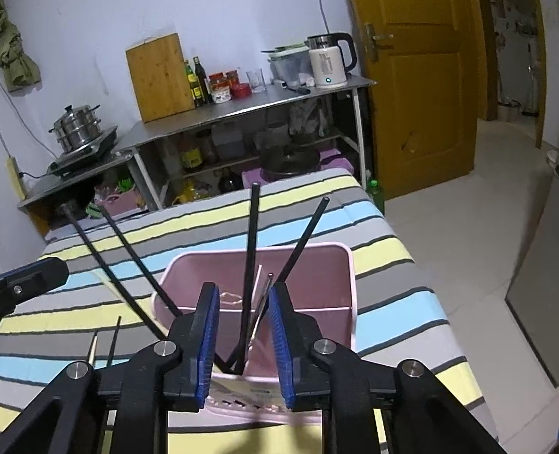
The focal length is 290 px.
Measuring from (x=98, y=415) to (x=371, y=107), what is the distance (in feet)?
4.940

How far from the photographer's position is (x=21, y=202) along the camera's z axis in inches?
40.63

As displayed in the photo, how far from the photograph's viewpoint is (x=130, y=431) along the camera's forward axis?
46mm

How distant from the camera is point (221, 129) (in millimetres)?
1442

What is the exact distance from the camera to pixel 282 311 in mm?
102

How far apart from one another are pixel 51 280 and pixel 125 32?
5.291 ft

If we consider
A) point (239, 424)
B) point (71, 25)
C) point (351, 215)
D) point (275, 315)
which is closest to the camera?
point (275, 315)

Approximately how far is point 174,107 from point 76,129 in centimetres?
52.8

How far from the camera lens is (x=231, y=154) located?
1.515 meters

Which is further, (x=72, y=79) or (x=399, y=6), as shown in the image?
(x=72, y=79)

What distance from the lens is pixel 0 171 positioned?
2.956 feet

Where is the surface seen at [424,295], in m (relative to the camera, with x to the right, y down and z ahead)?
(0.174, 0.081, 0.308)

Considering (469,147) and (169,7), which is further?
(469,147)

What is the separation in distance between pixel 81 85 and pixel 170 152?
70.2 centimetres

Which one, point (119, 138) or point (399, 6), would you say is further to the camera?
point (119, 138)

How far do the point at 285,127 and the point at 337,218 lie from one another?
3.800ft

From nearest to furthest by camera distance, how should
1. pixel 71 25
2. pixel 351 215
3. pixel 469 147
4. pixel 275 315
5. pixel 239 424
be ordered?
pixel 275 315, pixel 239 424, pixel 351 215, pixel 71 25, pixel 469 147

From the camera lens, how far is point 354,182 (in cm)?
54.2

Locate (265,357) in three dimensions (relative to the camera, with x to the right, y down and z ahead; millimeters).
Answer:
(-9, 103, 214)

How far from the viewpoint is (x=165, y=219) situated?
0.563 m

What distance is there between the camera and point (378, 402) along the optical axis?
6.9 centimetres

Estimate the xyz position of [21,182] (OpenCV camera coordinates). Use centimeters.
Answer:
(-130.6, -22.4, 104.0)

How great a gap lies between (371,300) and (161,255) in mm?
345
